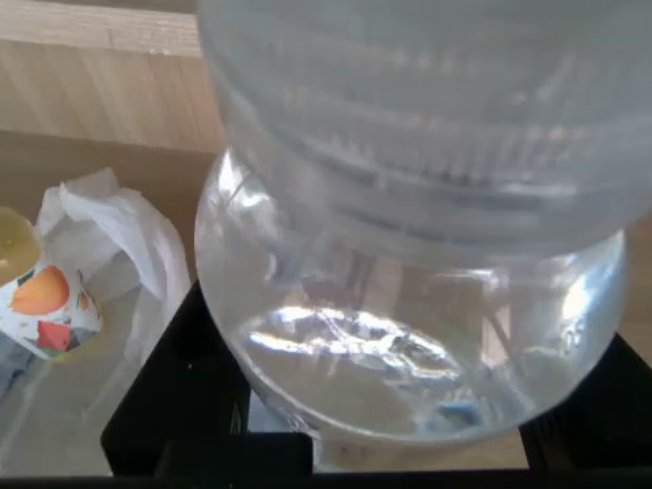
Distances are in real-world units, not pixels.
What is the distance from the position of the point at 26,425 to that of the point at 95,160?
293mm

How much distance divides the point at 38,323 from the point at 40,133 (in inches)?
12.01

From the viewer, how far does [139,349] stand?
39.4 cm

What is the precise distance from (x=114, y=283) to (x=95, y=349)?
6.2 centimetres

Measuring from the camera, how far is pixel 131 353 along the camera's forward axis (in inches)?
15.80

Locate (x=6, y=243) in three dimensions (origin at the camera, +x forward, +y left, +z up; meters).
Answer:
(0.295, 0.215, 0.000)

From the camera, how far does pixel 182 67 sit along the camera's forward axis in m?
0.432

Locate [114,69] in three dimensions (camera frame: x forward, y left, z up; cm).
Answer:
(44.1, 21.2, 17.6)

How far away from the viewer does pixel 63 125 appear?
51.6 centimetres

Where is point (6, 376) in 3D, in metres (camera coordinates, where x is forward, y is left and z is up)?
(0.382, 0.278, -0.115)

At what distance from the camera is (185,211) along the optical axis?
49.2 centimetres

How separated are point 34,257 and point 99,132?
261 millimetres

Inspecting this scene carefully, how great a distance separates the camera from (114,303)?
41.7 centimetres

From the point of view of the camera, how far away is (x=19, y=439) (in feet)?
1.175

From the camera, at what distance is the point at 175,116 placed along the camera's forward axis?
482 millimetres

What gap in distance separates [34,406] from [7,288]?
13.2 cm

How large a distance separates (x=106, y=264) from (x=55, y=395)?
12.0 centimetres

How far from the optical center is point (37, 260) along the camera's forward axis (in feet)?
1.018
